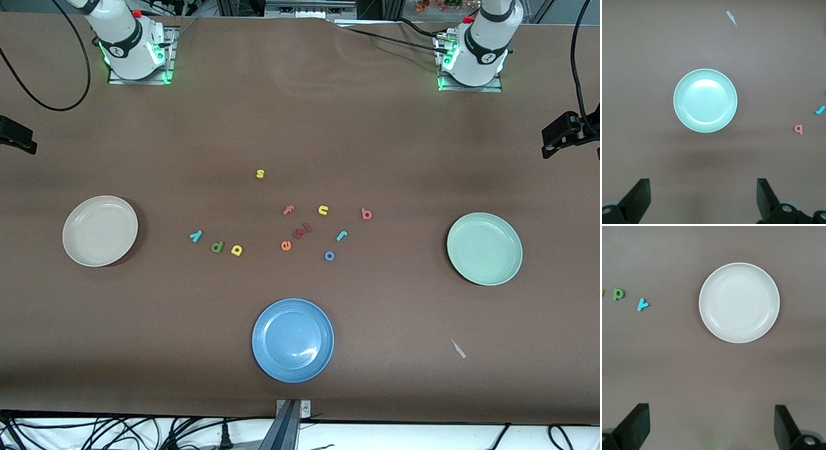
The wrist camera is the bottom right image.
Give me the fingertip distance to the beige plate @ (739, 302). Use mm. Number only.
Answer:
404
